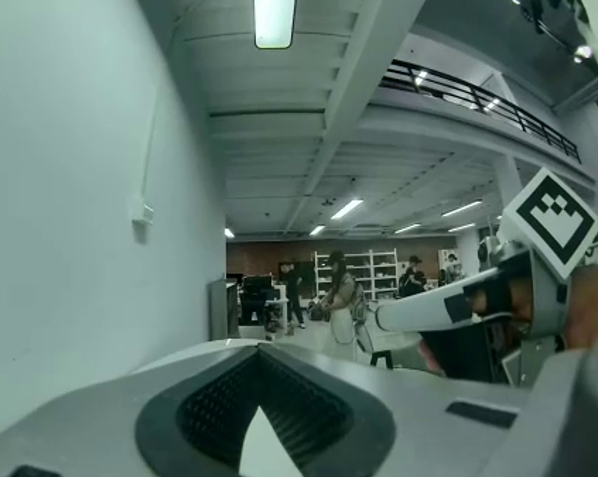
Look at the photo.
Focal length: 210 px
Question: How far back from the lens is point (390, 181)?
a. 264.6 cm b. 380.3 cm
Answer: b

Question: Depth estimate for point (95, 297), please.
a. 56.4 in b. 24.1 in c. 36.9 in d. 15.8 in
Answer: d

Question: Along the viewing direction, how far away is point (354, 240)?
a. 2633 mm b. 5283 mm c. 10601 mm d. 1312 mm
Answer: b

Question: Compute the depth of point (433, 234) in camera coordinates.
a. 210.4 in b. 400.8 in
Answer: a

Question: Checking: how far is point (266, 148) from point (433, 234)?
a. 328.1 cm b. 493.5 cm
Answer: b

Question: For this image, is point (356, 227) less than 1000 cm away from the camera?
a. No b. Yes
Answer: b

